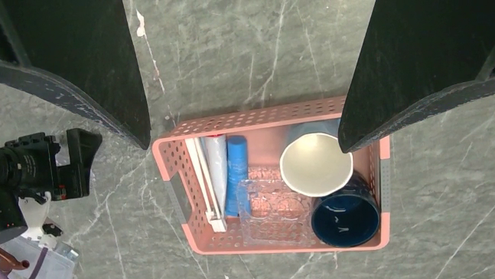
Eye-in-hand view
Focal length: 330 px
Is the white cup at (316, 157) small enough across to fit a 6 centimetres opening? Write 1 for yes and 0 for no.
0
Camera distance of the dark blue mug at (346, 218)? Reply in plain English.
That's 48.3 centimetres.
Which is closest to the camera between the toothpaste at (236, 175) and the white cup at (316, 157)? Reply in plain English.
The white cup, by the look of it.
